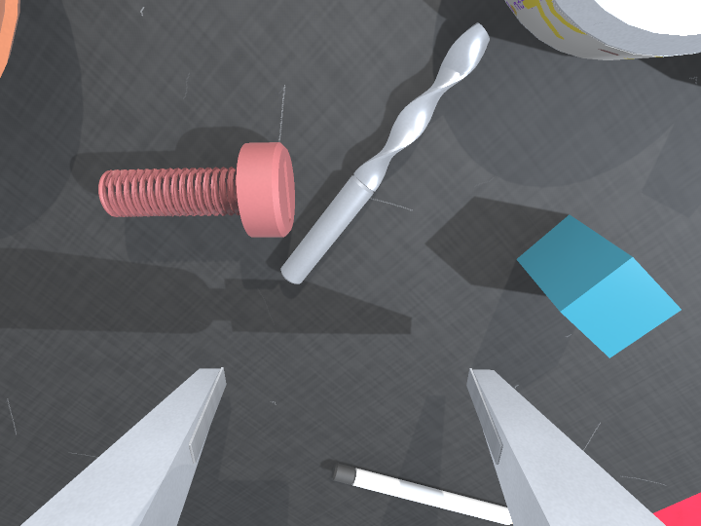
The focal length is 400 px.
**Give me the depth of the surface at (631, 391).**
18.0 centimetres.

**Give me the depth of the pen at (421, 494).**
20.5 centimetres.

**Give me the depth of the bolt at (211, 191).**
12.4 centimetres.

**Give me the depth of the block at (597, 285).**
11.6 centimetres.

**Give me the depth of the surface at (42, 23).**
12.6 centimetres.

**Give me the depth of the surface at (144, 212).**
13.1 centimetres.

